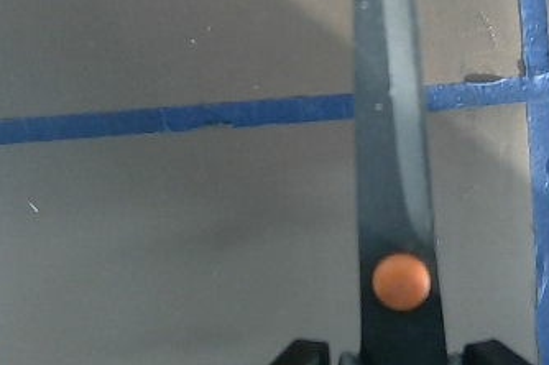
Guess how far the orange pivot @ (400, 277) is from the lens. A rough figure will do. Approximately 14 centimetres.
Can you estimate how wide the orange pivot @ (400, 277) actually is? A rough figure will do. About 1 centimetre across.
